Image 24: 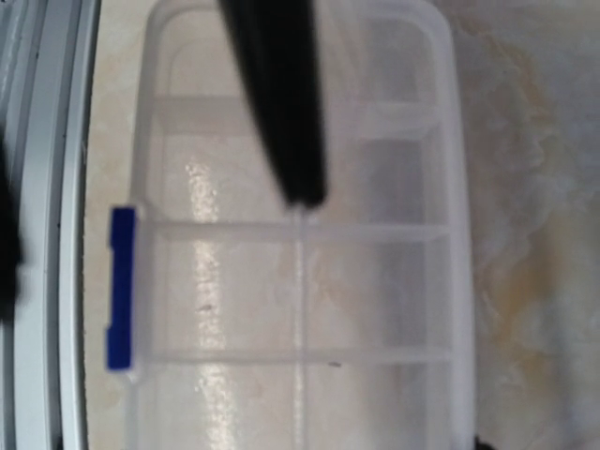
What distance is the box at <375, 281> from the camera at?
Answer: 8 in.
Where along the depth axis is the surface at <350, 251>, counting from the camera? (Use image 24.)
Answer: 8 in.
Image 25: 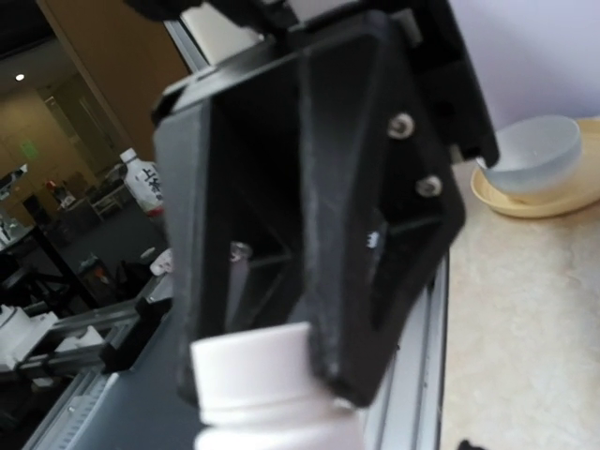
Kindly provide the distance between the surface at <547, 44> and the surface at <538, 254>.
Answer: 13 in.
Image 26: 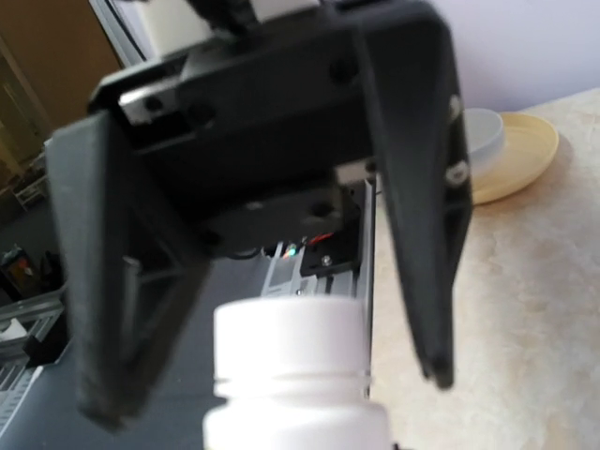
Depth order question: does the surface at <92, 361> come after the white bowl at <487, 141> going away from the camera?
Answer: No.
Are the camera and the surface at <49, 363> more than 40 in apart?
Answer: No.
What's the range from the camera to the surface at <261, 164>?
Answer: 6 in.
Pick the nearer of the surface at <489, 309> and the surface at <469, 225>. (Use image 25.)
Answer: The surface at <489, 309>.
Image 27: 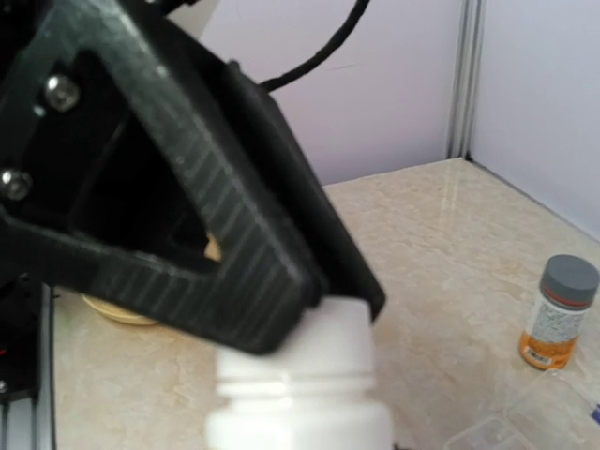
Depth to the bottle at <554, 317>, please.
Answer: 16 in.
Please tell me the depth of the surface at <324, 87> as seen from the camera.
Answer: 29 in.
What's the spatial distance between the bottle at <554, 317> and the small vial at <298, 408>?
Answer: 16 in.
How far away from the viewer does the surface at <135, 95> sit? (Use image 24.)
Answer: 10 in.
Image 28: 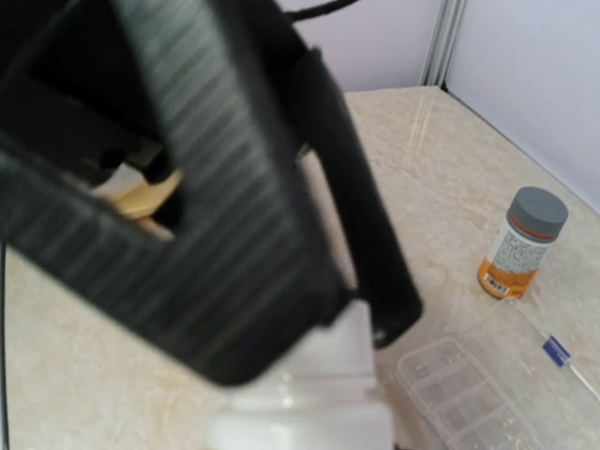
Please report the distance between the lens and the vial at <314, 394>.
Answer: 3 in.
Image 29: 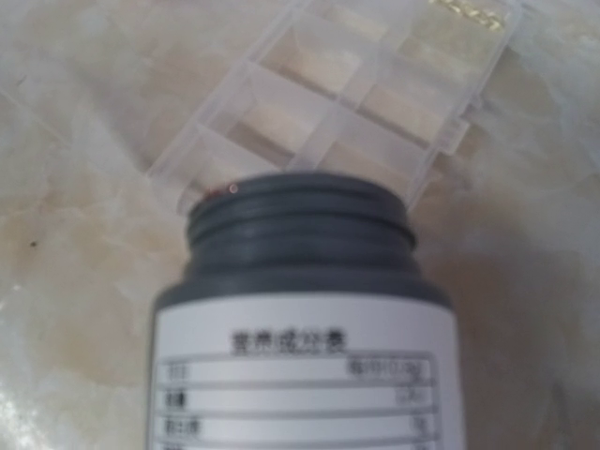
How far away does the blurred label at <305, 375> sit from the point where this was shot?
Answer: 2 in.
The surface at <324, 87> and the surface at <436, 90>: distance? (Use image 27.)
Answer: 9 in.
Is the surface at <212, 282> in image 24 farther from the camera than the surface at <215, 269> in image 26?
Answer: No.
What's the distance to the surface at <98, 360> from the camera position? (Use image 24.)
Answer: 8 in.
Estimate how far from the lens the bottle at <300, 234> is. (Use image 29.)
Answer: 3 in.
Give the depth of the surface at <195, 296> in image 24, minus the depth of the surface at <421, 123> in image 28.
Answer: -20 in.
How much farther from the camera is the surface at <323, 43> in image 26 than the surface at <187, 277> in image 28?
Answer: 3 in.
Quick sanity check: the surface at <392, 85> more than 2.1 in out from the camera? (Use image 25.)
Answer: Yes.
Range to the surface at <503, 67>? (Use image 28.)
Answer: 29 in.
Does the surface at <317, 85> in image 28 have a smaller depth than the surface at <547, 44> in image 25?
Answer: Yes.
